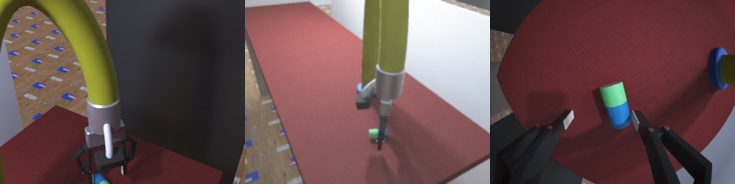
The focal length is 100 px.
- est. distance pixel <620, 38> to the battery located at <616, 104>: 8 centimeters
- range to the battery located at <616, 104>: 10 centimeters
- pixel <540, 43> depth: 10 centimeters
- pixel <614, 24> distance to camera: 10 centimeters
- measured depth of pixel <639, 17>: 10 centimeters
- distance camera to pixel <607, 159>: 15 centimeters
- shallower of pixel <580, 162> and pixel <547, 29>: Pixel <547, 29>
